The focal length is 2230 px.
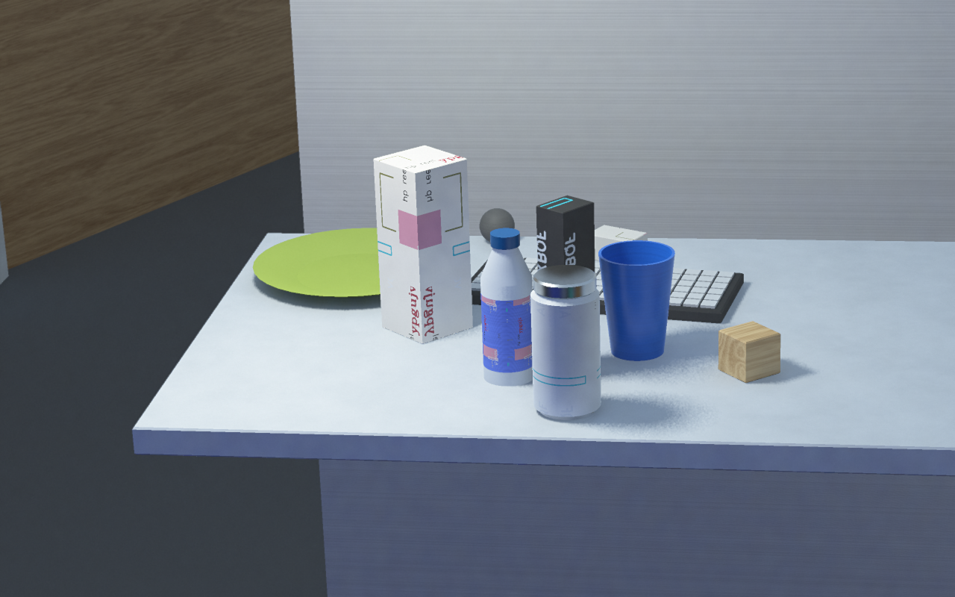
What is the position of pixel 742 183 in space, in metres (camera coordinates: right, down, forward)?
(0.347, -0.151, 2.923)

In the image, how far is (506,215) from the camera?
2682mm

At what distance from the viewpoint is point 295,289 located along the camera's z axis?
2.531 meters

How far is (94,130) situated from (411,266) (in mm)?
3357

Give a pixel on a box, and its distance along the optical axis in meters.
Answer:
(424, 243), 2.362 meters

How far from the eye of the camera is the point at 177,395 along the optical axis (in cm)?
228.6

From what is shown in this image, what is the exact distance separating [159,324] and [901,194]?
98.18 inches

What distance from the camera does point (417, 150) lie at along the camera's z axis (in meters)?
2.405

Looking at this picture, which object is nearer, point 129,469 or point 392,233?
point 392,233

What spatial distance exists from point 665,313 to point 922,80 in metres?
0.703

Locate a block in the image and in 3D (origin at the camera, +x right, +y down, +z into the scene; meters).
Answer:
(749,351), at (0.275, 0.054, 2.255)

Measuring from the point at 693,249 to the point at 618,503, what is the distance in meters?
0.572

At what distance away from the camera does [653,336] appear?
2323mm

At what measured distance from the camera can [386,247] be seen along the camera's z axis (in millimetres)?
2403

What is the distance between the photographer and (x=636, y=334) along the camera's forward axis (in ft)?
7.604

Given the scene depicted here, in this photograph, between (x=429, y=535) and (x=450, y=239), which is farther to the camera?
(x=429, y=535)

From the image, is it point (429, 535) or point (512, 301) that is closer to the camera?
point (512, 301)

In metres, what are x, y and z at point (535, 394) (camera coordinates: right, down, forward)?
(0.057, 0.095, 2.201)

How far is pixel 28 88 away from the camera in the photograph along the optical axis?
5.376 m
